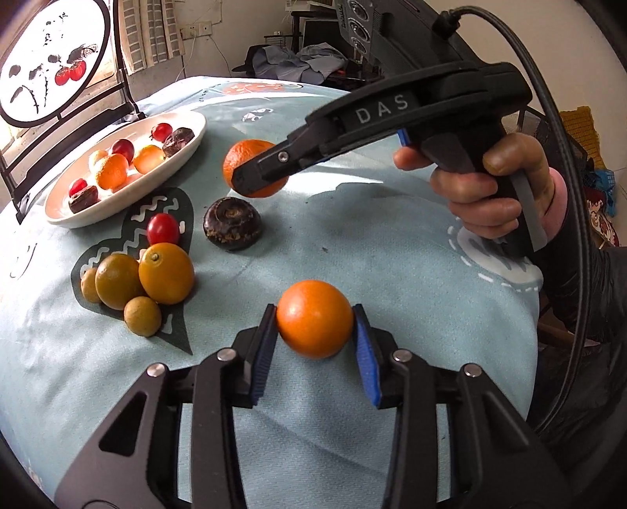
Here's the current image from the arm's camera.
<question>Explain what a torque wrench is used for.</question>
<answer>A torque wrench tightens bolts and nuts to a set torque.</answer>
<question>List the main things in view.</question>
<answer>Fruits, a plate, a tablecloth, a chair, a hand and grippers.</answer>
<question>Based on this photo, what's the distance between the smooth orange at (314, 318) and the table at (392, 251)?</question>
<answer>Approximately 94 mm</answer>
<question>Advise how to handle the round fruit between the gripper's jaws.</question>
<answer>Grip gently to avoid bruising it.</answer>
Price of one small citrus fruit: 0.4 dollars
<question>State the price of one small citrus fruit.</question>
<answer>0.4 dollars</answer>
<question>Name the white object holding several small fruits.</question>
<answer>A plate.</answer>
